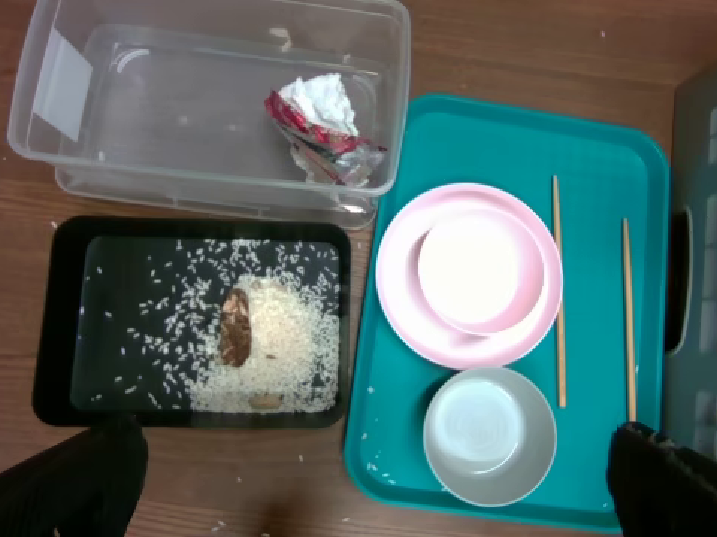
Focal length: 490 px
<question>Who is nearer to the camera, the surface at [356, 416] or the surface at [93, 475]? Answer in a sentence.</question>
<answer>That's the surface at [93, 475].</answer>
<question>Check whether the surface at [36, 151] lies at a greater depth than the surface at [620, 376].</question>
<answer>nope</answer>
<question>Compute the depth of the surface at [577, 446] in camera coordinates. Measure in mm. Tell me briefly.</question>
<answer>Approximately 467mm.</answer>
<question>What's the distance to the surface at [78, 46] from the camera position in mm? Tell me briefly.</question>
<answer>463mm from the camera.</answer>
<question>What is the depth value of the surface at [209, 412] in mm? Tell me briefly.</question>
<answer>Around 459mm.</answer>
